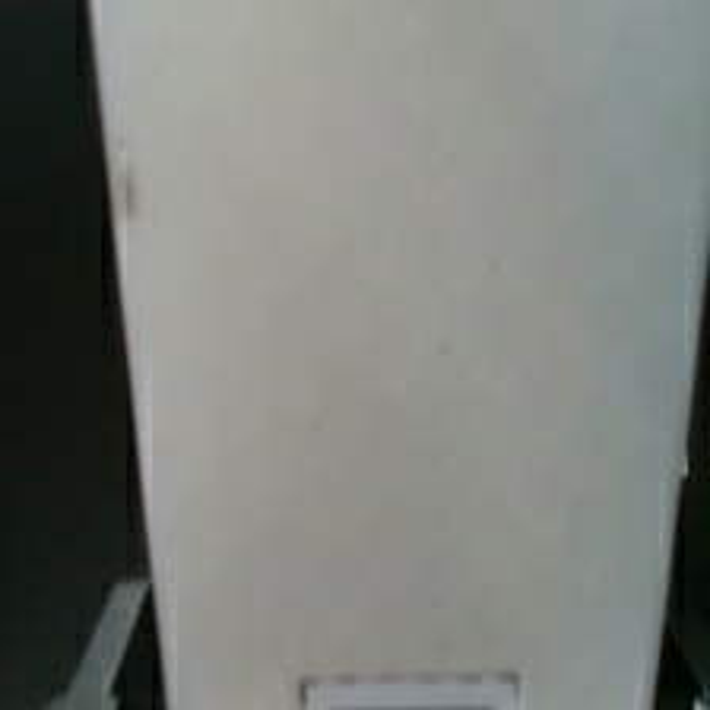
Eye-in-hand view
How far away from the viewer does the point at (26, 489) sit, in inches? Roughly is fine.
10
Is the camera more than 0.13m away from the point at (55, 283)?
yep
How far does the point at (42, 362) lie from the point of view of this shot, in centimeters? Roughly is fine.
24
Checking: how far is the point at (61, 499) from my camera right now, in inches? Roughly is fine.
10
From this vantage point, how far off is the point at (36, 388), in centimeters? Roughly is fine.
24
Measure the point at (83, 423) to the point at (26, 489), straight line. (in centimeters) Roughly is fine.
4
